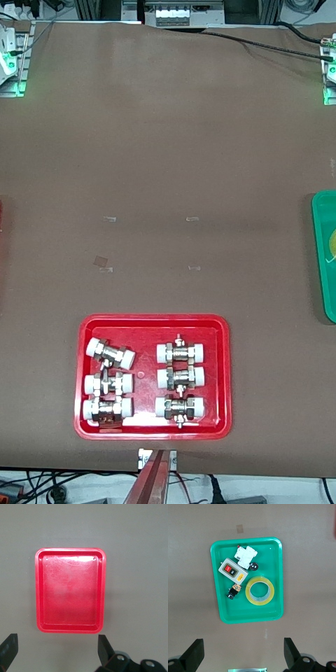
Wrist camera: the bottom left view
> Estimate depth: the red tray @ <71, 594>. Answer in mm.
555mm
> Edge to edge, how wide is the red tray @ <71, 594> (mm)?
265mm
